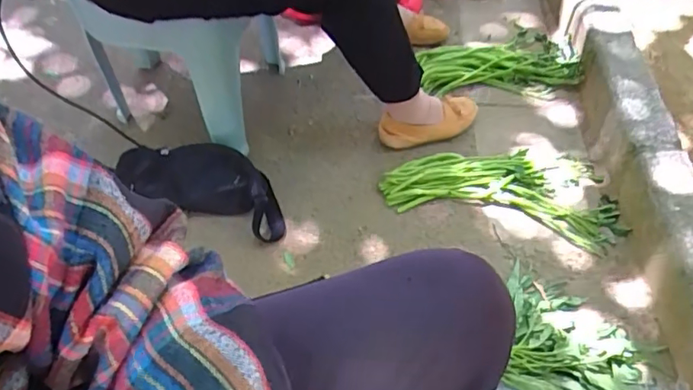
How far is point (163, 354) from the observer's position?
0.867ft

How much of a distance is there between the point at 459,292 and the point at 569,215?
0.73 metres

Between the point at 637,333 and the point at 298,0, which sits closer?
the point at 637,333

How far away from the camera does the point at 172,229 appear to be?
0.32 metres

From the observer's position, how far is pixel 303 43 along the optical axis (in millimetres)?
1402

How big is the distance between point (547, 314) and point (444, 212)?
0.874ft

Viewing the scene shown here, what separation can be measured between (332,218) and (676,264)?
59.3cm

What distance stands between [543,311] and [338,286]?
607 mm

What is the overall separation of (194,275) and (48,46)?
1.33 meters

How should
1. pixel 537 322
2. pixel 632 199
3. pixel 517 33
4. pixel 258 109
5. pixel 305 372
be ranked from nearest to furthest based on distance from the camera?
pixel 305 372 → pixel 537 322 → pixel 632 199 → pixel 258 109 → pixel 517 33

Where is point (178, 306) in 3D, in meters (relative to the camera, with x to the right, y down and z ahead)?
(-0.087, 0.058, 0.279)

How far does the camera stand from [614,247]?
1.02 meters

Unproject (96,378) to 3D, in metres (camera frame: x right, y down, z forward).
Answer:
(-0.125, 0.092, 0.267)

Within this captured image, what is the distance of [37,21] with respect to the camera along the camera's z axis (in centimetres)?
145.7

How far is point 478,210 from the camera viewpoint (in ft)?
3.51

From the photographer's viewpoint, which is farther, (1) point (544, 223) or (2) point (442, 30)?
(2) point (442, 30)

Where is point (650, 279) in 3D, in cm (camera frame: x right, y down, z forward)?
(53.3, 14.9, 95.2)

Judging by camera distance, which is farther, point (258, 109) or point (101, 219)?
point (258, 109)

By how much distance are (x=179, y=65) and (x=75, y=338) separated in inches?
47.95

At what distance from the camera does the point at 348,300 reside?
1.397 ft

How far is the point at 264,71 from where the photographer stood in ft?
4.40

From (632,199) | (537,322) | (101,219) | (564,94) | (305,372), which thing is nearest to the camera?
(101,219)

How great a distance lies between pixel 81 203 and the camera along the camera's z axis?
0.915ft
